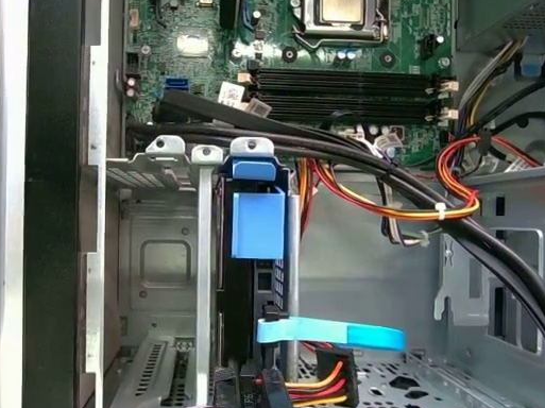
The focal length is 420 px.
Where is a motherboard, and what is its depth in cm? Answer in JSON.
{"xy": [314, 39], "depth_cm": 31.3}
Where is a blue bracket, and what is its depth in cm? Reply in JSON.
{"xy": [293, 327], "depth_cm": 15.9}
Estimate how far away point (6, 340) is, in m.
0.318
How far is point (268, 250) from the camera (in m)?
0.167
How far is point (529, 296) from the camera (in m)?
0.210
